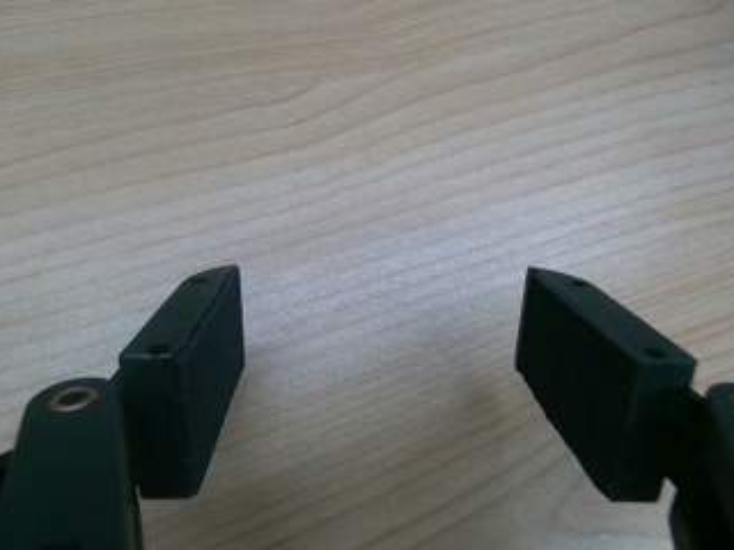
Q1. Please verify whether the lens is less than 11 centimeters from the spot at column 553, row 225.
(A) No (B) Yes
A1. A

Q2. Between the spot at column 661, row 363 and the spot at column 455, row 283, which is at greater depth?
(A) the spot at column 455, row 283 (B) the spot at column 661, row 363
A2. A

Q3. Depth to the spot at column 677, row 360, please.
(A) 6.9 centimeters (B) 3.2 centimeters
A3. A

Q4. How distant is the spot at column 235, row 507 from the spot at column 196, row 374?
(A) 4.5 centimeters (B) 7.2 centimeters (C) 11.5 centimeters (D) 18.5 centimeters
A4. A

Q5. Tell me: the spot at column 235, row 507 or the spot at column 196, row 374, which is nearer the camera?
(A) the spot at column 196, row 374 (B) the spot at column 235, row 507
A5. A

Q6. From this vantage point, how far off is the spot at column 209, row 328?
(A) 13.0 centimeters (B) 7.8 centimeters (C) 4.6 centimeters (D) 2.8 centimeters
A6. B

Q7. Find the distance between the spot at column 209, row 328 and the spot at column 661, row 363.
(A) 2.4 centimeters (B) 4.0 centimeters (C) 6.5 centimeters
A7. C

